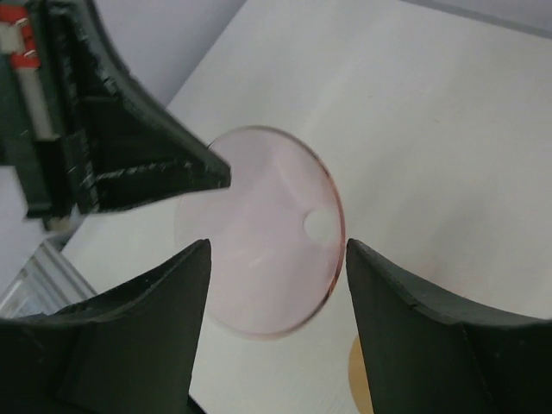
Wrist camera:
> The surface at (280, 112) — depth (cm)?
Approximately 57.9cm
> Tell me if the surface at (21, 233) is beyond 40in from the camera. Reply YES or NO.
NO
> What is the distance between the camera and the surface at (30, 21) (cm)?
Approximately 12.4cm
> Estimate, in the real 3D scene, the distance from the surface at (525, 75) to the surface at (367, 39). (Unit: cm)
Approximately 24.0cm
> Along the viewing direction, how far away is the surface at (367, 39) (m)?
Approximately 0.564m
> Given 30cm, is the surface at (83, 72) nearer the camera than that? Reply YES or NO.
YES
